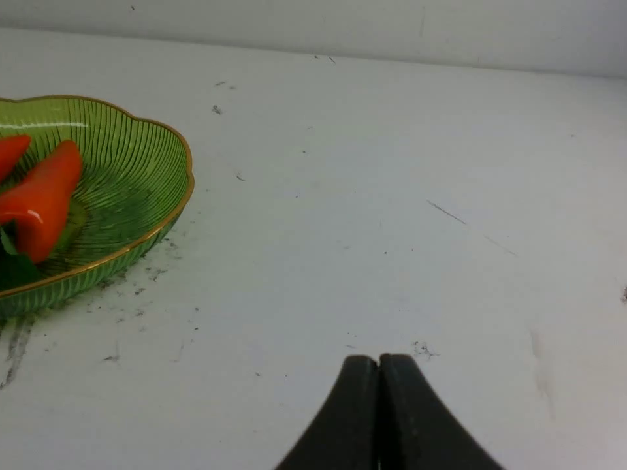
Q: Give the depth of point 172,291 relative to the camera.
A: Close to 36.0 cm.
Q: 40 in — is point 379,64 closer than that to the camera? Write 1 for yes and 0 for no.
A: 1
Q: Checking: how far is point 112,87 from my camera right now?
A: I'd say 61.1 cm.
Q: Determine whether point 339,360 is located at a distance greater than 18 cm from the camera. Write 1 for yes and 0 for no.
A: 1
